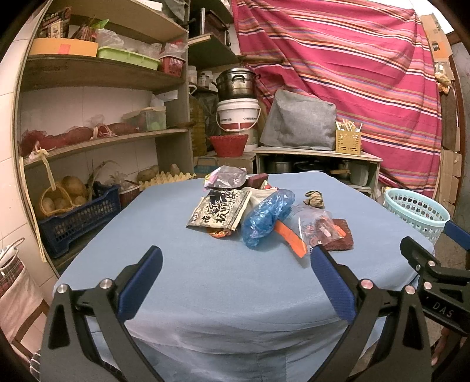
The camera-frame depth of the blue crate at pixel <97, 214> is 47.4 cm.
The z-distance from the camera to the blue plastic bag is 26.5 cm.
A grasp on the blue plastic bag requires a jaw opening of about 3.9 cm.
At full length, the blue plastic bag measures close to 11.1 cm.
